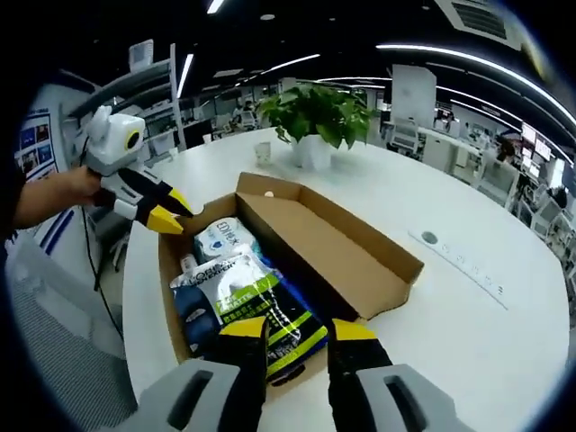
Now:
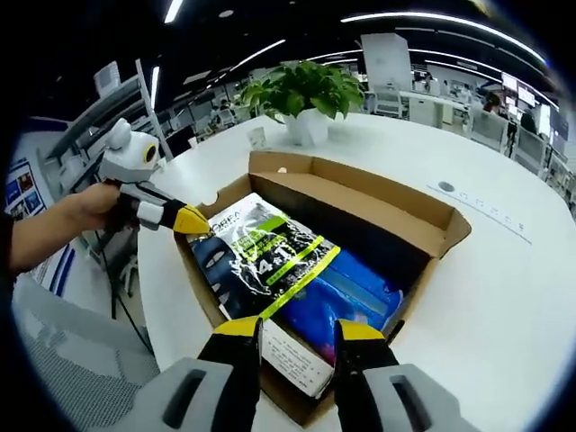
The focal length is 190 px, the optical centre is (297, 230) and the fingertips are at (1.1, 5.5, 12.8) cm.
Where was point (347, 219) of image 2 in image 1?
[302, 259]
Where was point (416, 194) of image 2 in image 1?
[387, 243]
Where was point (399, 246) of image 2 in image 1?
[334, 295]
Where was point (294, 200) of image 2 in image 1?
[267, 229]
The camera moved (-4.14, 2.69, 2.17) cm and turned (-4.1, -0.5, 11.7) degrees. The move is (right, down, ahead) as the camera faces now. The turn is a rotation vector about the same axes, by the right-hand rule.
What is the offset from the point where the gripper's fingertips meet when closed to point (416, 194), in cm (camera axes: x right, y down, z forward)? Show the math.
Match in image 1: (387, 243)
Lens distortion: too large to triangulate
Depth by eye: about 24.8 cm
Right of the camera: about 18.3 cm
Down from the camera: about -5.5 cm
Offset = (right, down, depth) - fingertips = (18.3, -5.5, 24.8) - (1.1, 5.5, 12.8) = (17.2, -11.0, 12.0) cm
Between the fingers? no
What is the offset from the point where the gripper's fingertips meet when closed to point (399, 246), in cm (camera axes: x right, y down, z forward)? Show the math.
Match in image 1: (334, 295)
Lens distortion: too large to triangulate
Depth by eye: about 14.8 cm
Right of the camera: about 8.8 cm
Down from the camera: about 1.3 cm
Offset = (right, down, depth) - fingertips = (8.8, 1.3, 14.8) - (1.1, 5.5, 12.8) = (7.7, -4.2, 2.0) cm
Between the fingers? no
